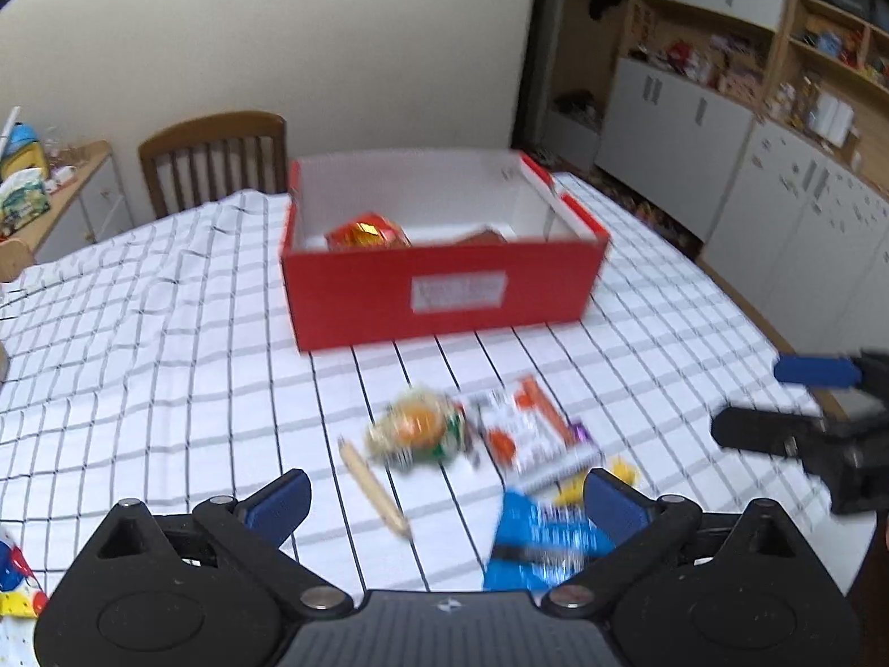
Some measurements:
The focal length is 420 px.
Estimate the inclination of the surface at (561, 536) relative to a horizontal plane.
about 17 degrees

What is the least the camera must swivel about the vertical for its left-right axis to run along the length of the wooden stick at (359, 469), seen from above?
about 53 degrees

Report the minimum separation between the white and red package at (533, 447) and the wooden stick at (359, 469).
about 2.8 inches

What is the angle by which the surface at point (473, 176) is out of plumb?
about 6 degrees

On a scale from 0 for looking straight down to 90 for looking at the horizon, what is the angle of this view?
about 46 degrees

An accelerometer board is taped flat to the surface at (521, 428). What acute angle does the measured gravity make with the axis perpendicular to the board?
about 10 degrees

